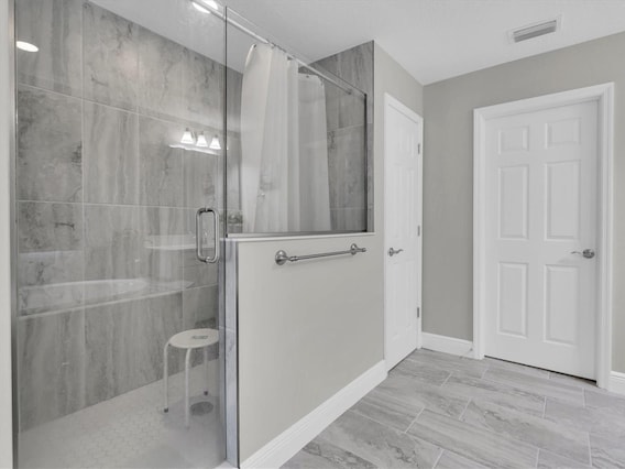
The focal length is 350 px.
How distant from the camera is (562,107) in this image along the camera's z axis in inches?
98.7

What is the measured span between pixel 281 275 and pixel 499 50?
231cm

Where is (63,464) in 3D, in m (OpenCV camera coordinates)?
(-0.75, 0.69, 1.09)

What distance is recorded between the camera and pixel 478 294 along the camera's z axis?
2.85 m

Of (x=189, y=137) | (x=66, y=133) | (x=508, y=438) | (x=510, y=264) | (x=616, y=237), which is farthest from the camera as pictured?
(x=510, y=264)

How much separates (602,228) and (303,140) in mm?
2111

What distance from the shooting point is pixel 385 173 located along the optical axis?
8.36 feet

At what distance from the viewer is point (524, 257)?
8.86 ft

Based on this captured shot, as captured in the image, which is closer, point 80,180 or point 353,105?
point 80,180

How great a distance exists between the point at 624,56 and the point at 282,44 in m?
2.28

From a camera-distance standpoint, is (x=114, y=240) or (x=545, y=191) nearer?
(x=114, y=240)

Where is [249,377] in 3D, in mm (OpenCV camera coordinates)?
(-273, 621, 1538)

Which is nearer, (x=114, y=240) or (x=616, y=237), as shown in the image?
(x=114, y=240)

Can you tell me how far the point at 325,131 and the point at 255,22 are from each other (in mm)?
808

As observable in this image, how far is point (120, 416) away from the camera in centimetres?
120

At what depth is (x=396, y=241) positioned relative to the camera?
9.01ft

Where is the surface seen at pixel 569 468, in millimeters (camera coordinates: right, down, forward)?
(1190, 1082, 1570)

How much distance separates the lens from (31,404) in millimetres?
1023

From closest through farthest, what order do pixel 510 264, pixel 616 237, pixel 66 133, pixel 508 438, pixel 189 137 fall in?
1. pixel 66 133
2. pixel 189 137
3. pixel 508 438
4. pixel 616 237
5. pixel 510 264

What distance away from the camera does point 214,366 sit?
1.48m

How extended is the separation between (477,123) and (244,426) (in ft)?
8.94

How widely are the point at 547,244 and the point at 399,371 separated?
4.87 ft

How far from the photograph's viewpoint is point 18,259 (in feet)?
3.25
